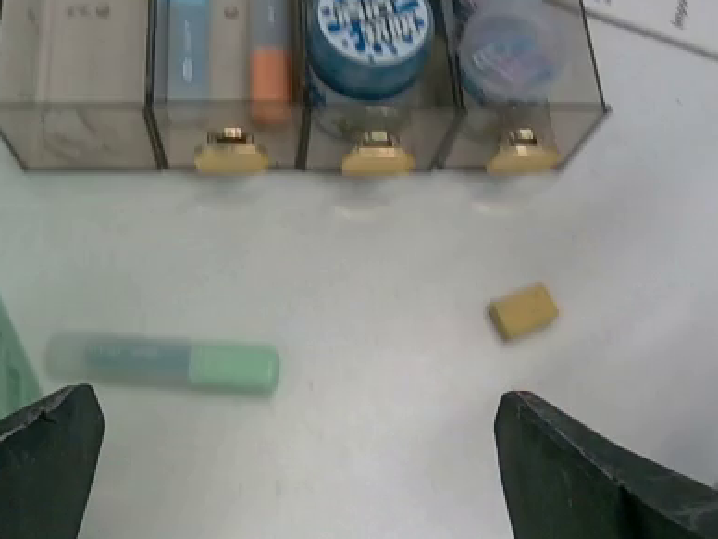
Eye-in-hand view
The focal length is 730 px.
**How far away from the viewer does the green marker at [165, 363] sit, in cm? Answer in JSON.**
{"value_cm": 36.4}

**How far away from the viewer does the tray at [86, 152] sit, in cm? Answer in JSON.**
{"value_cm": 39.2}

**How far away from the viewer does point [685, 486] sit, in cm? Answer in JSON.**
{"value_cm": 9.4}

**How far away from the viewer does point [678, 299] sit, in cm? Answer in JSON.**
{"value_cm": 43.3}

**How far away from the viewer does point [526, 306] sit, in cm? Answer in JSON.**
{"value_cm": 40.5}

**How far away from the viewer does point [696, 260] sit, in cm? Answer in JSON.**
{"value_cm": 44.4}

